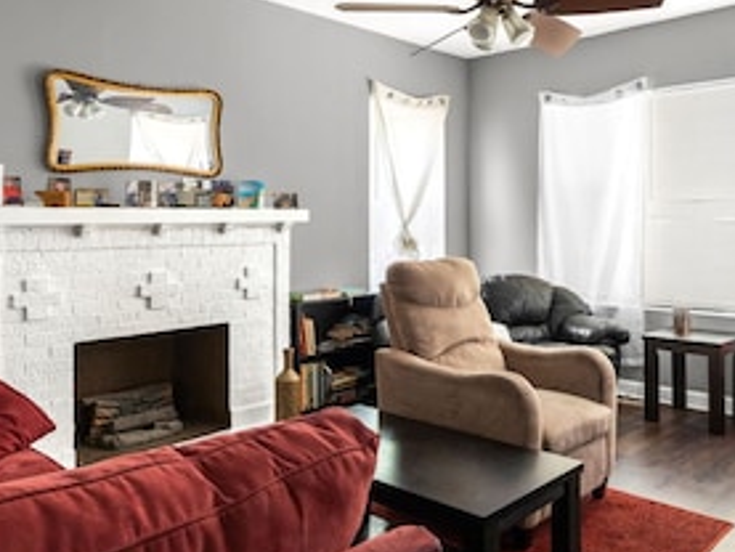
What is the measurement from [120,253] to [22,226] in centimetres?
47

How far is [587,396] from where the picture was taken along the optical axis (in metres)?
3.24

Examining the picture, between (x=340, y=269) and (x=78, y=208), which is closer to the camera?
(x=78, y=208)

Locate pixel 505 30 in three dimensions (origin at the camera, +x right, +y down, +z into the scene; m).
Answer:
(0.56, -0.99, 2.79)

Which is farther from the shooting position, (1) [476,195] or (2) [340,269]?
(1) [476,195]

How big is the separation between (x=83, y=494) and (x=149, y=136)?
3.22 metres

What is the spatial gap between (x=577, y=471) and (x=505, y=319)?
253 cm

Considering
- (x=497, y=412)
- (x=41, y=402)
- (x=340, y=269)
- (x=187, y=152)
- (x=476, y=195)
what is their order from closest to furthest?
(x=497, y=412)
(x=41, y=402)
(x=187, y=152)
(x=340, y=269)
(x=476, y=195)

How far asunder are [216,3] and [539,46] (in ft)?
6.39

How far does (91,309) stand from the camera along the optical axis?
346 cm

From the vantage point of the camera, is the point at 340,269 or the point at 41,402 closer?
the point at 41,402

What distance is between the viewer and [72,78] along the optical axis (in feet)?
11.5

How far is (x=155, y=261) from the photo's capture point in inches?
145

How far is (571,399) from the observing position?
317cm

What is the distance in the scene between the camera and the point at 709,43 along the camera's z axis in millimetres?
4326

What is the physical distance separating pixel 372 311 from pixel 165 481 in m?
3.78

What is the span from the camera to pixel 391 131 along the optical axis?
5.07 meters

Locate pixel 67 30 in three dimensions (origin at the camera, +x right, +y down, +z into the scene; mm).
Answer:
(-1433, -1196, 3515)

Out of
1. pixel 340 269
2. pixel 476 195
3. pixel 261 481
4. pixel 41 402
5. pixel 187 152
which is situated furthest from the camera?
pixel 476 195

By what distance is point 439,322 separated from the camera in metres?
3.49

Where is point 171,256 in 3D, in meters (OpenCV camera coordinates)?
(-0.98, -0.12, 3.74)

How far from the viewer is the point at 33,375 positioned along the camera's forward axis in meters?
3.30

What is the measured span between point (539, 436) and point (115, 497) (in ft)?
6.86
